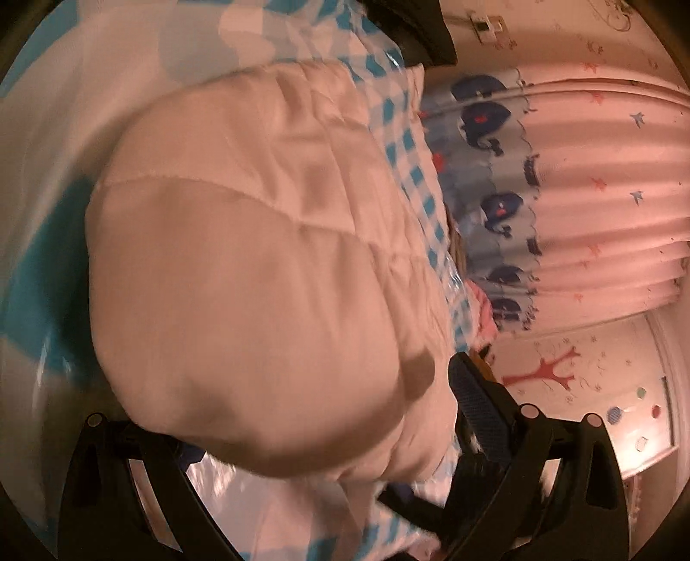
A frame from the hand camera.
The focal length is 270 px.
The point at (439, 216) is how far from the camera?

Approximately 805mm.

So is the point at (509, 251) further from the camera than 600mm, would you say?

Yes.

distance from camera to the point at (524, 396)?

Approximately 1468mm.

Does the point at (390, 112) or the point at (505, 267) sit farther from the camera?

The point at (505, 267).

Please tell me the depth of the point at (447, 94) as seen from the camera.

Approximately 721mm.

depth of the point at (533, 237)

Approximately 1064mm.

